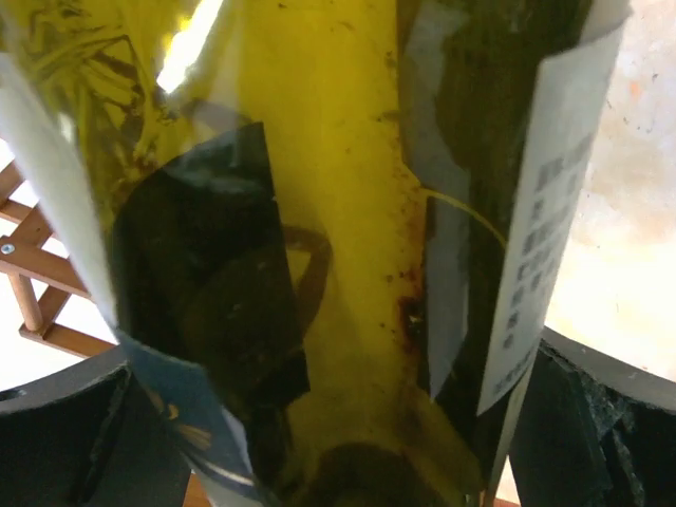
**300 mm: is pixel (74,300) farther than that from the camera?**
yep

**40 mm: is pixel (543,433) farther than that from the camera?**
yep

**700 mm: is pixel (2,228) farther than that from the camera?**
nope

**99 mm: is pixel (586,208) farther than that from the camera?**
yep

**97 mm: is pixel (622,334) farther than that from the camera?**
yep

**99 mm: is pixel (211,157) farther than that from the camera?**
nope

